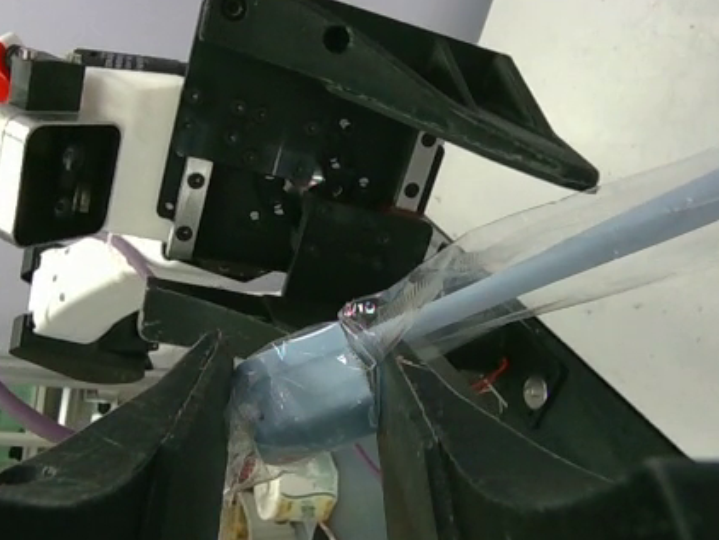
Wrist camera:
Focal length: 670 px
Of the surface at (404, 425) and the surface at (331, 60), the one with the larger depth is the surface at (331, 60).
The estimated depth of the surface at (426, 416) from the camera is 94 millimetres.
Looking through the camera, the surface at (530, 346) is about 622 millimetres away.
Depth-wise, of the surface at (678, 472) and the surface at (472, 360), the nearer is the surface at (678, 472).
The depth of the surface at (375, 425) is 136 millimetres.
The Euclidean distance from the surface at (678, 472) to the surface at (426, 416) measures 61 millimetres.
